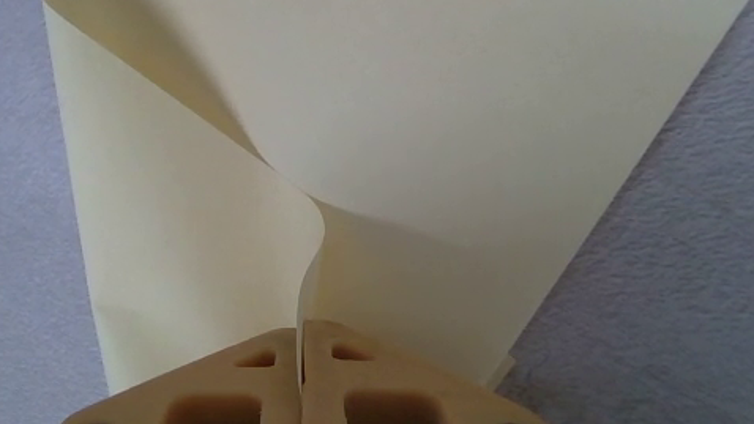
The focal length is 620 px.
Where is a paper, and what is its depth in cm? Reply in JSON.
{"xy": [440, 8], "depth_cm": 9.0}
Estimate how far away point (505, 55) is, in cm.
8.6
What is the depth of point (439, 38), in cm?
9.0
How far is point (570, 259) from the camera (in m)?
0.082
